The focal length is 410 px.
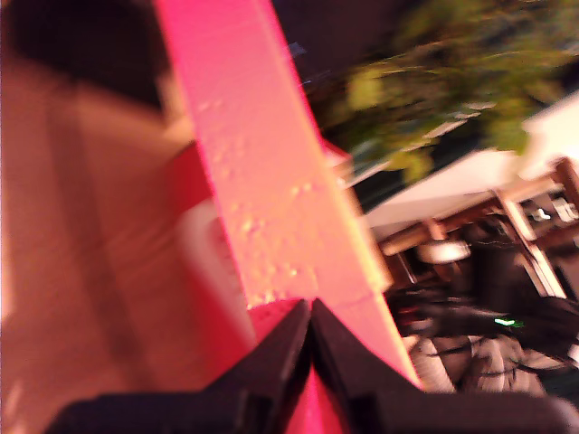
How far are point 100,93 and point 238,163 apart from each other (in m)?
0.358

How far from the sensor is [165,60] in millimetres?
553

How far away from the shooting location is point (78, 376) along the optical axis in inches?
11.58

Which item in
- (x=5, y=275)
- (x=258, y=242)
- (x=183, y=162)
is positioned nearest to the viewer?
(x=258, y=242)

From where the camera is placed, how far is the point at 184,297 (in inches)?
15.74

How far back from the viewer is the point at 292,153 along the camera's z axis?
0.490ft

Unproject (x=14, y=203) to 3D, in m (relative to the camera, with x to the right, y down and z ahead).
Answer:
(-0.217, -0.016, 0.314)

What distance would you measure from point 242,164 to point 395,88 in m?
0.663

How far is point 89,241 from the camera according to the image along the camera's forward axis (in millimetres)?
348

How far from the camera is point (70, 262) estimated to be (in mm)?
327

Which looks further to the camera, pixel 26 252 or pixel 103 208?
pixel 103 208

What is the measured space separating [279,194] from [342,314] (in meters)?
0.047

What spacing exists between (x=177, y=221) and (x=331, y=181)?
32.7 cm

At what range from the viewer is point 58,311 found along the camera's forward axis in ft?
0.996

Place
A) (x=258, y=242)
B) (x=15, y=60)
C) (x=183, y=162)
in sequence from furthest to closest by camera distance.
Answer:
(x=183, y=162)
(x=15, y=60)
(x=258, y=242)

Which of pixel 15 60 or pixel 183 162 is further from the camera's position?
pixel 183 162

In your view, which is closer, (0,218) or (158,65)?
(0,218)

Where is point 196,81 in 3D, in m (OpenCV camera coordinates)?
(-0.041, -0.057, 0.163)

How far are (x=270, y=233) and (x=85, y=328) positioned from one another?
0.793ft

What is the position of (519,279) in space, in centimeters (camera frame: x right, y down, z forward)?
(24.7, 6.1, 46.3)

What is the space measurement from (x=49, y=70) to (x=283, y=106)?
13.64 inches

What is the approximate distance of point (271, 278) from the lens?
0.452ft

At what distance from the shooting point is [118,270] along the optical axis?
0.357 metres
